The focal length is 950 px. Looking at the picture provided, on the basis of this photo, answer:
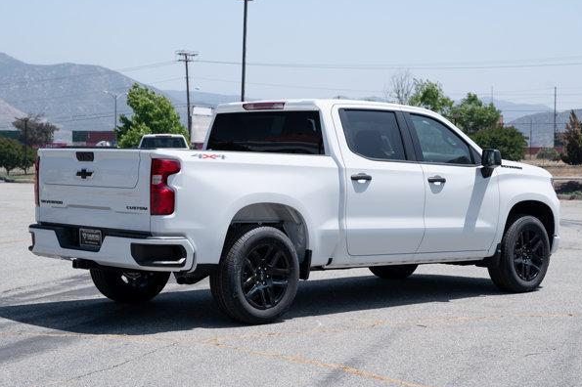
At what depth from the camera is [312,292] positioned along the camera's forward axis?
10410 mm

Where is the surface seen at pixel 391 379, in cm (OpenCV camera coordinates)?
(66, 123, 629)

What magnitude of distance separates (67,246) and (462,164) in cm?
419

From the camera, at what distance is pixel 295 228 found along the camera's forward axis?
871cm

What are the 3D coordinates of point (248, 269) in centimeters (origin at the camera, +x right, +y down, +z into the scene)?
(-36, 65, 816)

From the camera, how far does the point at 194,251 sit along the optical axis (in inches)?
302

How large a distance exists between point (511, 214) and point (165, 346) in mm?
4903

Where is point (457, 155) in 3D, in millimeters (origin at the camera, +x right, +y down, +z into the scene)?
(1750, -396, 10038)

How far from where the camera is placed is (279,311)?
828 cm

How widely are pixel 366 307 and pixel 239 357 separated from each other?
270 cm

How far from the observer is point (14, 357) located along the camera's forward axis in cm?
682

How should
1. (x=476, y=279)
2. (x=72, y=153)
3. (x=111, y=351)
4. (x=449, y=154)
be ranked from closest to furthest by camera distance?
(x=111, y=351)
(x=72, y=153)
(x=449, y=154)
(x=476, y=279)

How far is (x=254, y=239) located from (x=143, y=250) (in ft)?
3.24

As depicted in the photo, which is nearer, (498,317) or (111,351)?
(111,351)

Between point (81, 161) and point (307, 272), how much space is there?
7.34 ft

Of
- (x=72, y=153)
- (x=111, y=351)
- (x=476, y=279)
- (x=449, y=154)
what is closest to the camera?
(x=111, y=351)

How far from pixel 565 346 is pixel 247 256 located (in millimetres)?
2681

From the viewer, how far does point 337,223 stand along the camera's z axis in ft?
28.8

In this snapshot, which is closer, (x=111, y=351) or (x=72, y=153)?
(x=111, y=351)

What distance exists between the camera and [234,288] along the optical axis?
793 centimetres

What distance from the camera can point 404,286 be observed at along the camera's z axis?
11.0 metres

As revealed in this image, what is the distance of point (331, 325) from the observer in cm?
824

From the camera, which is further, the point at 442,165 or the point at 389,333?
the point at 442,165
